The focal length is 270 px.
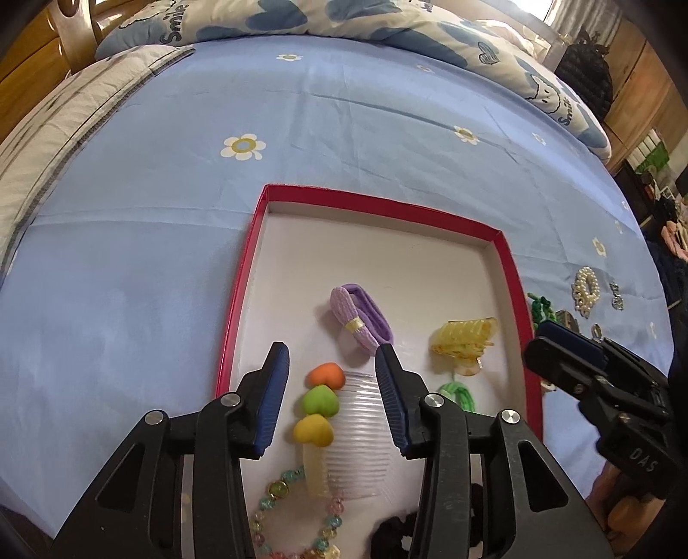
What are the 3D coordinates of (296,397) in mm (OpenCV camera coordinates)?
(-21, 67, 145)

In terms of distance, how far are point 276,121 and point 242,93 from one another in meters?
0.100

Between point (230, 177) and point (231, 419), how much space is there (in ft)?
0.681

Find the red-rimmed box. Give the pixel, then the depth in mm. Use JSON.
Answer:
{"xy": [241, 301], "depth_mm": 155}

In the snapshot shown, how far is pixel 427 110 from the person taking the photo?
13.15 inches

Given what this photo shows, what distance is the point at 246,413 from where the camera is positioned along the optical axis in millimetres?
73

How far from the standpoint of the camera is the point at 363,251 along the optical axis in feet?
0.653

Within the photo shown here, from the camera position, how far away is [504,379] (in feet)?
0.551

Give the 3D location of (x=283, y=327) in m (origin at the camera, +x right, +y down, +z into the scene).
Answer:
(-0.031, 0.027, 0.164)

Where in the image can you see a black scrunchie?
(391, 533)

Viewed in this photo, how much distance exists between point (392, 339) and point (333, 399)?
57 millimetres

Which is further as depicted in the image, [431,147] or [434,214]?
[431,147]

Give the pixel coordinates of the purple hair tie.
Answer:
(361, 318)

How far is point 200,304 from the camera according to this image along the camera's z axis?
16.1cm

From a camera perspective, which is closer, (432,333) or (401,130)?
(432,333)

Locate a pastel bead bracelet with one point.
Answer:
(297, 512)

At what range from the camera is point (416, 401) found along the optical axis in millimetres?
79

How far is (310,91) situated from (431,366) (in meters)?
0.368

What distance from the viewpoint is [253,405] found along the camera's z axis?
7.6 centimetres

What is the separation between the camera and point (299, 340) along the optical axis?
0.531ft

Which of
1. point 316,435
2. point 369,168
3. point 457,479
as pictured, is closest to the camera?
point 457,479
